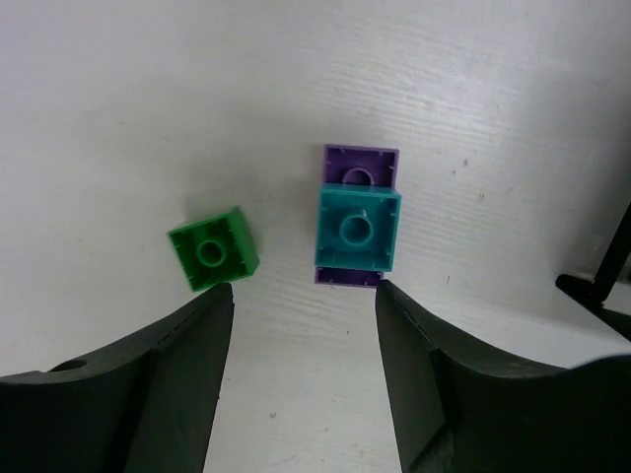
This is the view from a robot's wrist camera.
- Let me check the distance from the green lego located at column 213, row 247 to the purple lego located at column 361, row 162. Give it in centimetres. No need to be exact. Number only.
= 8
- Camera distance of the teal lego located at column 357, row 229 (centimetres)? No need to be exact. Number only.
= 16
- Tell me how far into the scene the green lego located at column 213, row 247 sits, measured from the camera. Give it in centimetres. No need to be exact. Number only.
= 19
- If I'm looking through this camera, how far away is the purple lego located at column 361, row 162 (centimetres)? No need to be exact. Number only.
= 17
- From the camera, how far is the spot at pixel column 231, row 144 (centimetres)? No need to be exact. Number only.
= 19
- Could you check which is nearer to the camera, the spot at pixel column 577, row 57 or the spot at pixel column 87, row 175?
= spot at pixel column 577, row 57
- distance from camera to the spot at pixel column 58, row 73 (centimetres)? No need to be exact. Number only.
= 18
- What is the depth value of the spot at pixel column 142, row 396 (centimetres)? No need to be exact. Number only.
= 7
